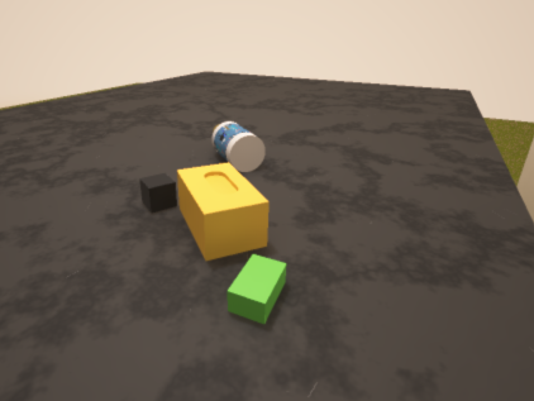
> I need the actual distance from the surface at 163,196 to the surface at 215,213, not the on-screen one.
0.116 meters
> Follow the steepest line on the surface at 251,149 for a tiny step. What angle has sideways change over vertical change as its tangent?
0 degrees
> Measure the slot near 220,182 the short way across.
0.024 meters
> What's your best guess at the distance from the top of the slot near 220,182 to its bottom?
0.005 meters
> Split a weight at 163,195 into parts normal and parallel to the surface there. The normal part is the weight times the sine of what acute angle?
0 degrees
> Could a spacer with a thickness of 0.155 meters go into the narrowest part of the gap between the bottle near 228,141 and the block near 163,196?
no
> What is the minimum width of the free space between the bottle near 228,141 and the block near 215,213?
0.077 meters
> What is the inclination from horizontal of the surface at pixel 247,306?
90 degrees
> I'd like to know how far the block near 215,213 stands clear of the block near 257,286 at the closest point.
0.030 meters
